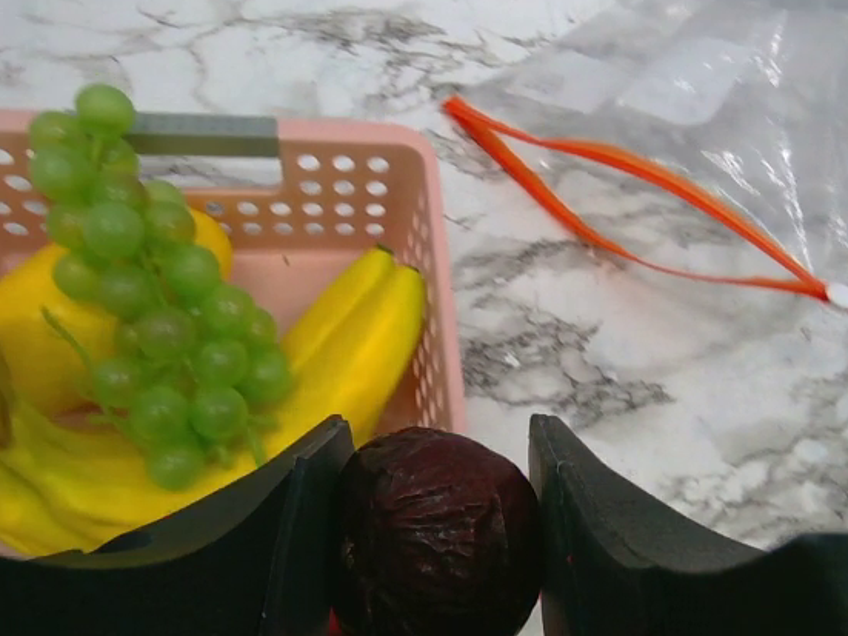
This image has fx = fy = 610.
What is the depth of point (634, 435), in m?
0.315
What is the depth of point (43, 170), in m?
0.197
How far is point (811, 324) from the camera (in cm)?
36.3
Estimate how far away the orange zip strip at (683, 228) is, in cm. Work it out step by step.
True size ≈ 20.8 cm
Endpoints: (477, 142), (826, 289)
Size in pixels = √((826 − 477)² + (289 − 142)²) = 379 px
Distance from the camera = focal length × true size / size in pixels = 610 × 20.8 / 379 = 33.5 cm
